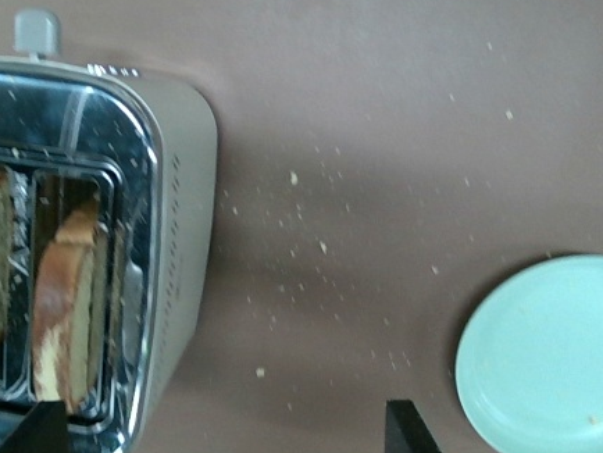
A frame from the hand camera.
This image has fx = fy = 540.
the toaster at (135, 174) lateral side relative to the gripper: Left
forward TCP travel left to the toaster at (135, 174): 125 mm
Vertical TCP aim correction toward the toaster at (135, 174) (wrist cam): Up
